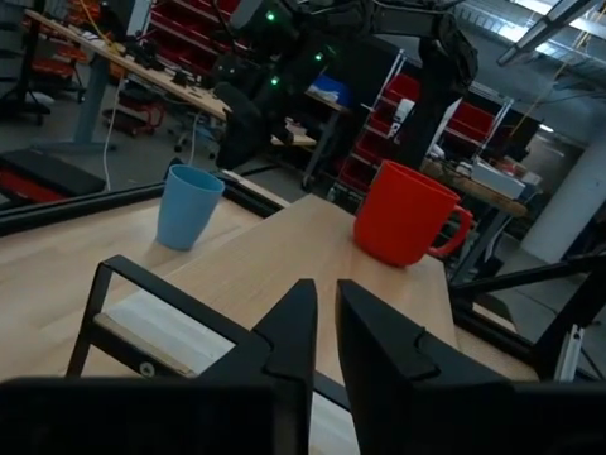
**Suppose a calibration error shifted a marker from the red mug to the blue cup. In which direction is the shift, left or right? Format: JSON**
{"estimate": "left"}

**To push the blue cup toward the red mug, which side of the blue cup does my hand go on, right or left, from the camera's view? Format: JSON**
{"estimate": "left"}

